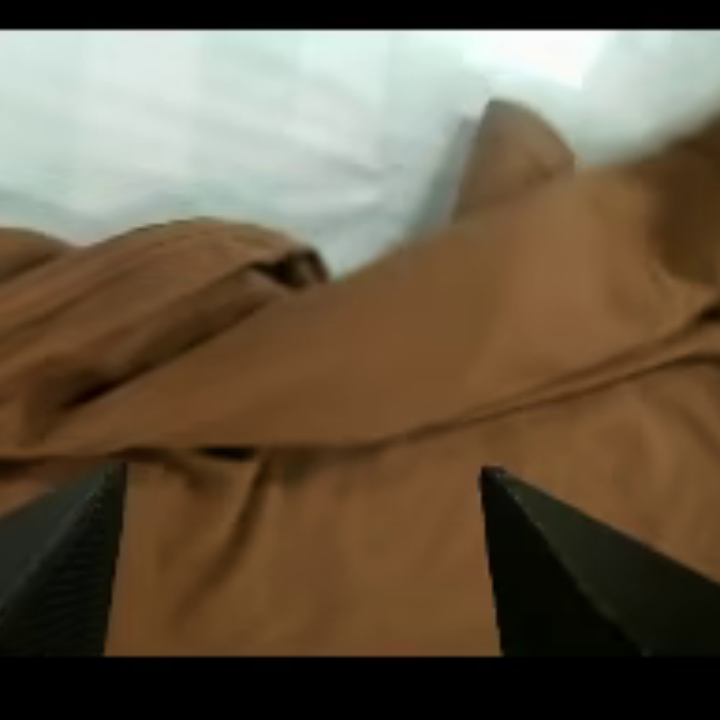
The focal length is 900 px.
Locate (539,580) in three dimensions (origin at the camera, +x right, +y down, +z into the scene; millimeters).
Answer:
(19, 24, 98)

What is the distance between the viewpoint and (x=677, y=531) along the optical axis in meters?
0.453

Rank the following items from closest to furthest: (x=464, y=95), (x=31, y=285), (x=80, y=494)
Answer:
1. (x=80, y=494)
2. (x=31, y=285)
3. (x=464, y=95)

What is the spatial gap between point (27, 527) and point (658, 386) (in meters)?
0.401

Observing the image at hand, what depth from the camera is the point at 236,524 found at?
1.032 ft

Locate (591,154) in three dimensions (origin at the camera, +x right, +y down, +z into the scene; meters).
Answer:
(0.108, -0.097, 0.427)

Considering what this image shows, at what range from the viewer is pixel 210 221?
305 mm

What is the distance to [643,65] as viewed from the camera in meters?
0.450

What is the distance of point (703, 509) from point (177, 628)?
28.6 centimetres

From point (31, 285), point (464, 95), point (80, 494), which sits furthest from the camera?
point (464, 95)

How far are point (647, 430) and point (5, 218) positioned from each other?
1.026 feet

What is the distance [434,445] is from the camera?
0.368m

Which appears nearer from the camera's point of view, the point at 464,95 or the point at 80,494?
the point at 80,494

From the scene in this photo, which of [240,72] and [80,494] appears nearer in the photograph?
[80,494]

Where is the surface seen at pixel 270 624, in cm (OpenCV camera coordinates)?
(-3.2, 9.5, 31.9)

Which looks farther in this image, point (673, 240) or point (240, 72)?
point (673, 240)

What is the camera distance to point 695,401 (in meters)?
0.463

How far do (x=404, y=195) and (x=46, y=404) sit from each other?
0.166 meters

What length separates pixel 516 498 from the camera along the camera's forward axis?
108 mm

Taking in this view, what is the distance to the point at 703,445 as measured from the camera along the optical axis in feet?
1.522

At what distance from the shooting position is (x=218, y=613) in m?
0.308

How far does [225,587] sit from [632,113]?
30.0 cm

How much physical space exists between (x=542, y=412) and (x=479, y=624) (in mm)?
97
